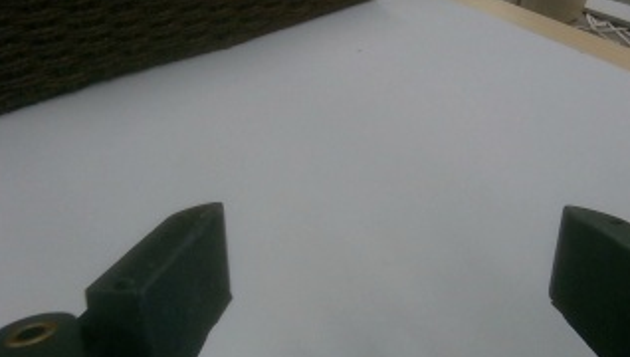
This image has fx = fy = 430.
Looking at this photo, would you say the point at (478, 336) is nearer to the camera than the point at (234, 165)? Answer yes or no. Yes
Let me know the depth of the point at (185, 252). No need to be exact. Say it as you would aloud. Eight centimetres
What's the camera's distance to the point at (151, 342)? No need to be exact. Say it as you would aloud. Seven centimetres
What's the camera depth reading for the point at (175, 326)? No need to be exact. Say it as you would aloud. Seven centimetres
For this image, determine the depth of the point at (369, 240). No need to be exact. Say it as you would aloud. Twenty-three centimetres
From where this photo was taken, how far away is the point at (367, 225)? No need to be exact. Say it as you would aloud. Twenty-four centimetres
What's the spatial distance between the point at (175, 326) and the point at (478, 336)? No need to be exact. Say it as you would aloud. Sixteen centimetres
